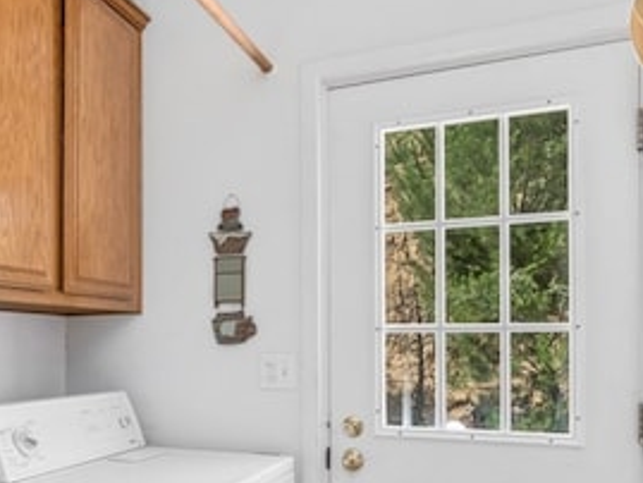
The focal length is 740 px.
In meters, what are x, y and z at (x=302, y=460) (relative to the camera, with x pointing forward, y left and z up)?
(2.32, 0.06, -0.69)

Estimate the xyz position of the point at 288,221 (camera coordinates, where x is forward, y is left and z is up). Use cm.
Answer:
(245, 12, 6)

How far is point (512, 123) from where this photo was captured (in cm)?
238

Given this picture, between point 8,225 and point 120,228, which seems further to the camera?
point 120,228

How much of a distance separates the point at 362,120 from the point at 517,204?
1.72ft

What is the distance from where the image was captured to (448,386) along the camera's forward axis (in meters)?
2.32

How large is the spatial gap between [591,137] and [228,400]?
50.6 inches

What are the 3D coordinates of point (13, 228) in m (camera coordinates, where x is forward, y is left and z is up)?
(1.86, 0.81, 0.04)

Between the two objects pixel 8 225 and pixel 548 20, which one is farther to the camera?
pixel 548 20

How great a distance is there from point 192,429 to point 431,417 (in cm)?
77

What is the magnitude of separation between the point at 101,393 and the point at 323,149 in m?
1.10

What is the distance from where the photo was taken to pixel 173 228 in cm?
256

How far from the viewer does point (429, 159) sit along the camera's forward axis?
2.43 m

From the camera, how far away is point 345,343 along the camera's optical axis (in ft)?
7.86

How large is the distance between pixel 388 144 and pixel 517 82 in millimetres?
380

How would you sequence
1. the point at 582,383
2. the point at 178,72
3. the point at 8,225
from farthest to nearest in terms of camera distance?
1. the point at 178,72
2. the point at 582,383
3. the point at 8,225

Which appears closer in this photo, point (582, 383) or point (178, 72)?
point (582, 383)

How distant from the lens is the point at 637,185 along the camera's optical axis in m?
2.26

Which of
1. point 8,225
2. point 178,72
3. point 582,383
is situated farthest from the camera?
point 178,72

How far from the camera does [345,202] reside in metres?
2.46

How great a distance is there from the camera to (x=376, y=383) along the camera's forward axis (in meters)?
2.36

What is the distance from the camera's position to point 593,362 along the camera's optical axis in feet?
7.30

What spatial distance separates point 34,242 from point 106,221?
1.33 feet
